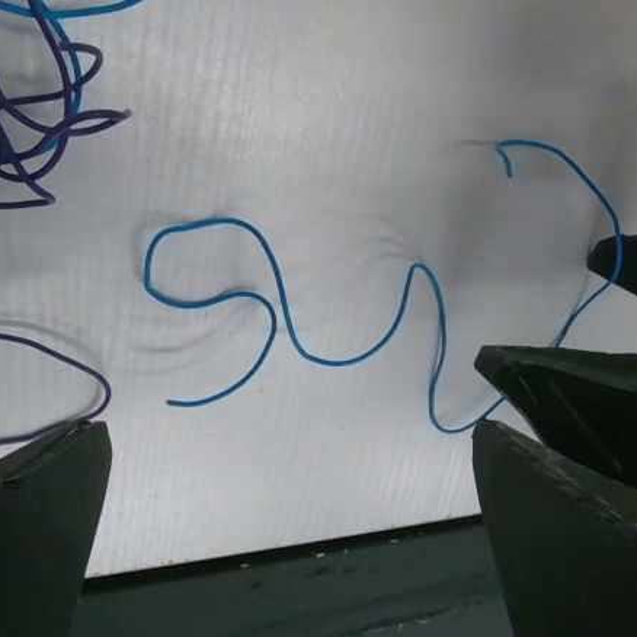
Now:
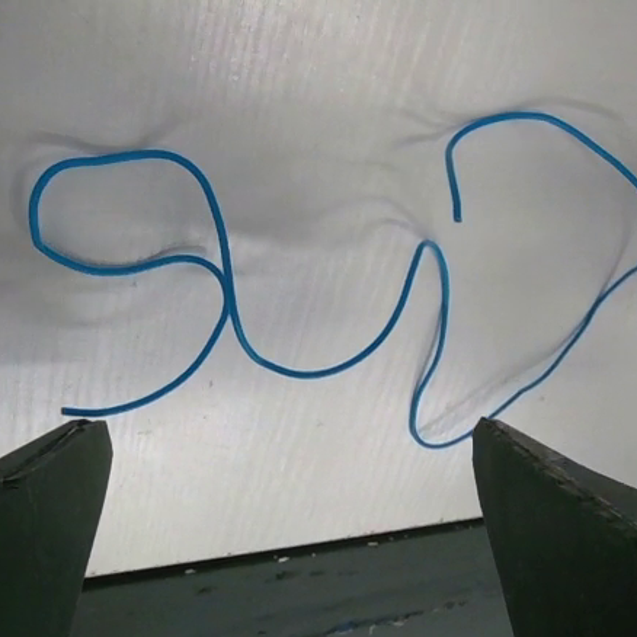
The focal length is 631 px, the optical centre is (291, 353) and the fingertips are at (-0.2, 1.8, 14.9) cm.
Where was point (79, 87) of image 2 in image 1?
[176, 181]
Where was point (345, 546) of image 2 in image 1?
[372, 542]
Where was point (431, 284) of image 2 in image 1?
[427, 297]
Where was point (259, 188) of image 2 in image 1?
[293, 240]
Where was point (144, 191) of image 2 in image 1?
[216, 249]
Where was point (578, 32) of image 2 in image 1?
[509, 110]
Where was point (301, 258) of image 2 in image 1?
[324, 288]
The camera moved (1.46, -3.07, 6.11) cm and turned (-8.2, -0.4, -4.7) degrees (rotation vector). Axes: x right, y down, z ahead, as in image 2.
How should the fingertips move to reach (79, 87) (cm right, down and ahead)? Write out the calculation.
In image 1: (176, 181)
Lens distortion: small
With the camera's turn undone = (176, 181) rotated by (8.2, 0.4, 4.7) degrees = (194, 70)
Disparity in x = 194 - 79 = 115 px
Pixels from centre = 194 - 291 = -97 px
Depth = (focal length * move right - pixels from centre * move ahead) / disparity = (631 * 1.46 - (-97) * 6.11) / 115 = (921.26 - (-592.67)) / 115 = 1513.93 / 115 = 13.2 cm
Right of the camera = (x - centre x) * depth / focal length = (79 - 291) * 13.2 / 631 = -4.4 cm
Down from the camera = (y - centre y) * depth / focal length = (87 - 353) * 13.2 / 631 = -5.6 cm
Offset = (right, down, depth) - fingertips = (-4.4, -5.6, 13.2) - (-0.2, 1.8, 14.9) = (-4.2, -7.4, -1.7) cm
Between the fingers? no
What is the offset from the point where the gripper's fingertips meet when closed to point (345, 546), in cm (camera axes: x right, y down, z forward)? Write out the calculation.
In image 1: (372, 542)
Lens distortion: small
With the camera's turn undone = (372, 542) rotated by (8.2, 0.4, 4.7) degrees = (362, 453)
Disparity in y = 453 - 546 = -93 px
Pixels from centre = 453 - 353 = 100 px
Depth = (focal length * move down - pixels from centre * move ahead) / disparity = (631 * (-3.07) - 100 * 6.11) / (-93) = (-1937.17 - 611) / (-93) = -2548.17 / (-93) = 27.4 cm
Right of the camera = (x - centre x) * depth / focal length = (345 - 291) * 27.4 / 631 = 2.3 cm
Down from the camera = (y - centre y) * depth / focal length = (546 - 353) * 27.4 / 631 = 8.4 cm
Offset = (right, down, depth) - fingertips = (2.3, 8.4, 27.4) - (-0.2, 1.8, 14.9) = (2.5, 6.6, 12.5) cm
Between the fingers? no
